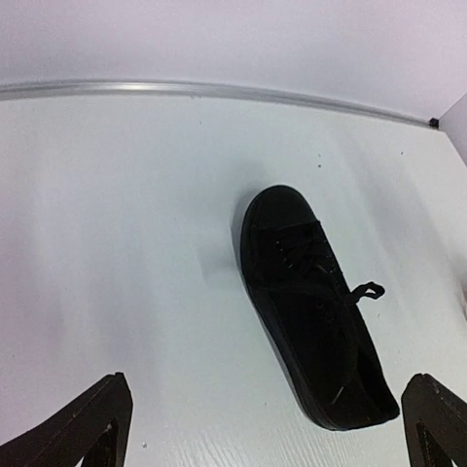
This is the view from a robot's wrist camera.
How far off is the shoe located at x=304, y=301 from the hand's fingertips? Measure in inches. Round it.
=> Around 8 inches to the shoe located at x=304, y=301.
